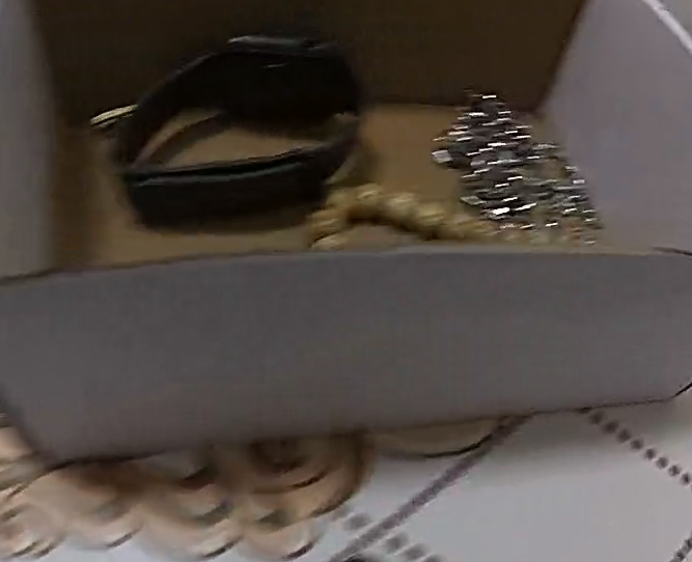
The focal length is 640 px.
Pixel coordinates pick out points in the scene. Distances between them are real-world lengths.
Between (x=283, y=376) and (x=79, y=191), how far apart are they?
95 mm

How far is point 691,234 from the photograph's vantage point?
158 mm

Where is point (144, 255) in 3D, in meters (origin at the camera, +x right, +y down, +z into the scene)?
(-0.051, -0.008, 0.160)

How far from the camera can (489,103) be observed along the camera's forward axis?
21.5 cm

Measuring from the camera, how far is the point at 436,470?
14.3 centimetres

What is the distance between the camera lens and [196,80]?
17.7 centimetres

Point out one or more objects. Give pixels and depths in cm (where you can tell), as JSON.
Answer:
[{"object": "white cardboard box", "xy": [355, 348], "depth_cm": 11.0}, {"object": "beige bead bracelet", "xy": [396, 216]}, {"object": "black strap bracelet", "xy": [251, 136]}]

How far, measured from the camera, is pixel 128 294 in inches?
3.27

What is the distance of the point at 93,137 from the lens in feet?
0.601

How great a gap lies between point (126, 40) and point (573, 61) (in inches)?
5.65

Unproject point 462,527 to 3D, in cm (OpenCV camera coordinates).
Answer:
(2.8, 5.4, 13.6)

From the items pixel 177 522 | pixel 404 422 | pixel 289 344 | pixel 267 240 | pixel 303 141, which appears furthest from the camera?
pixel 303 141

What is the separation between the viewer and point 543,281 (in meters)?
0.101

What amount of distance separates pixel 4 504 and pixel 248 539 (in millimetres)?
56

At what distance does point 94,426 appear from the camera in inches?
4.53

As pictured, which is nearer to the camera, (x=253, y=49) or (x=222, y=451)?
(x=222, y=451)

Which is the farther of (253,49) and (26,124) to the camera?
(253,49)
